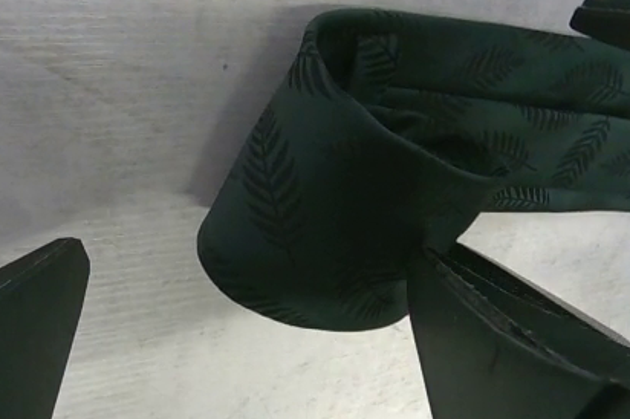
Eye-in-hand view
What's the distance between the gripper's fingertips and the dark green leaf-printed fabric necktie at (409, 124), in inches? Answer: The dark green leaf-printed fabric necktie at (409, 124) is 2.7 in away.
